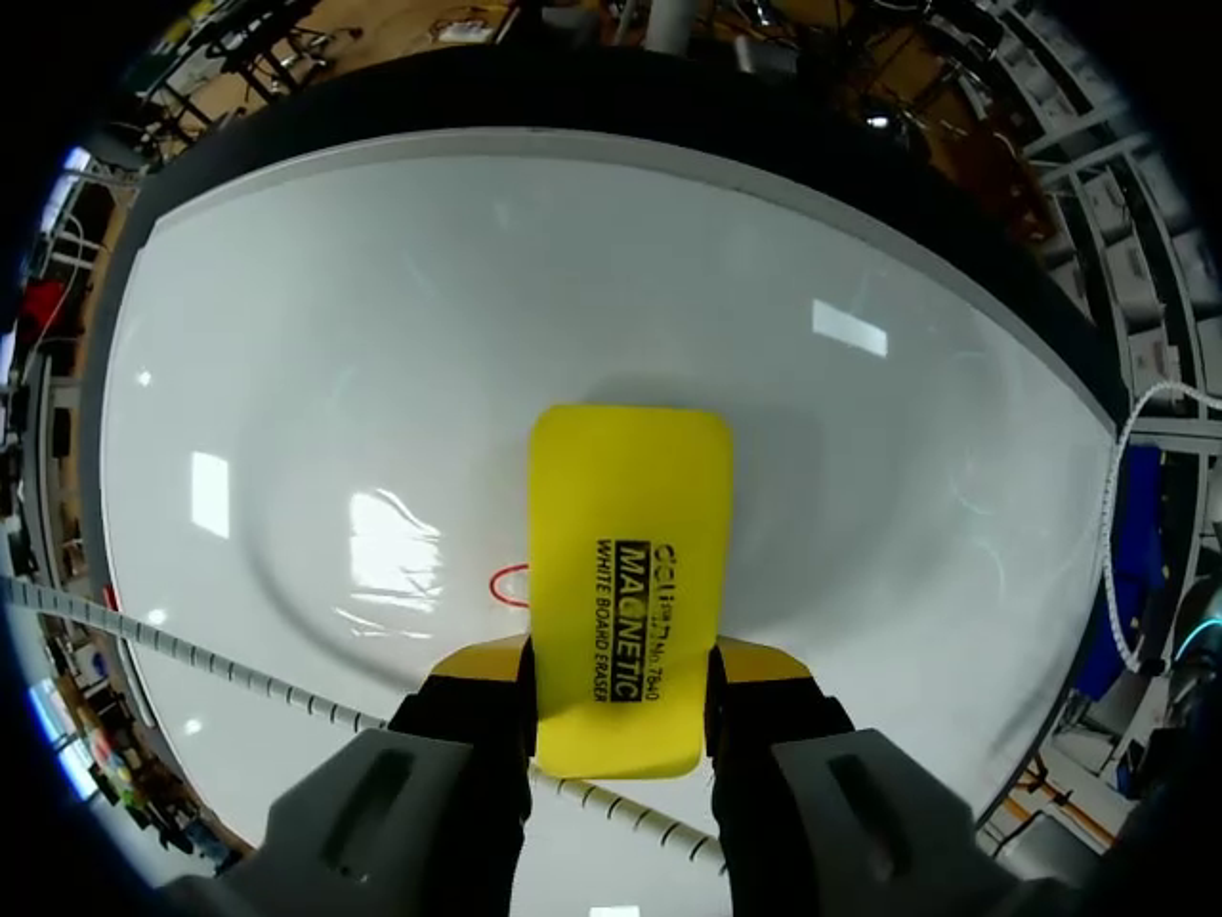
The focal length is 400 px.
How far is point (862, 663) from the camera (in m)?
0.134
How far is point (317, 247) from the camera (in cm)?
10.9
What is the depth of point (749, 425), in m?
0.124
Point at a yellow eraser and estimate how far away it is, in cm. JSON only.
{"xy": [631, 482], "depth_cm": 8.8}
